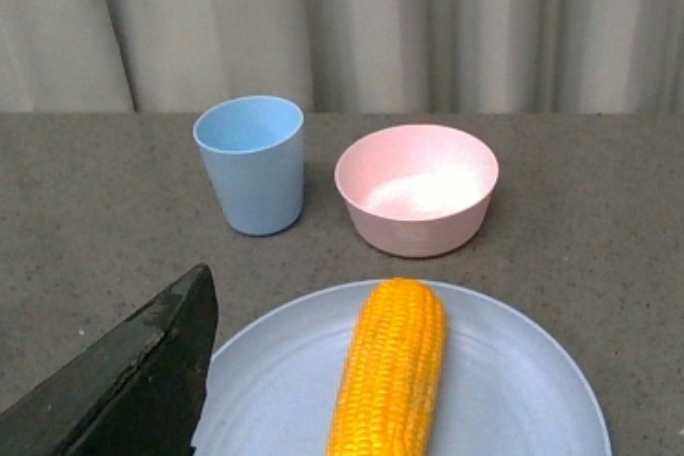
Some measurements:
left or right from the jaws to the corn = left
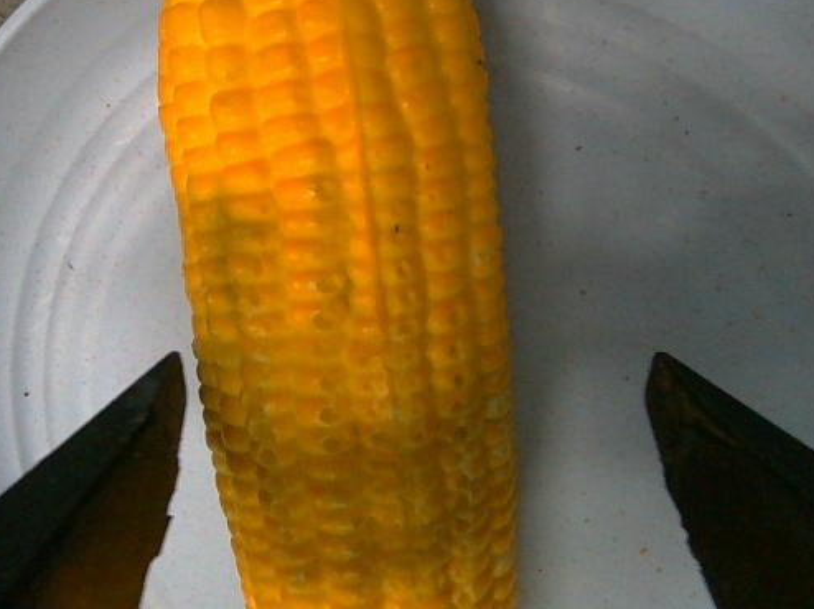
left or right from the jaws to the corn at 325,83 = left
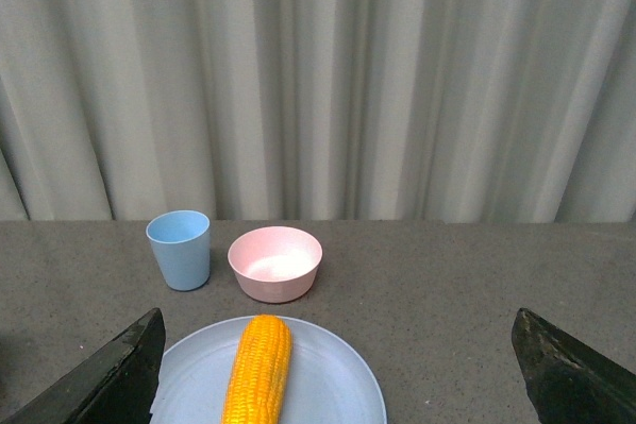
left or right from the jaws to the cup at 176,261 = left
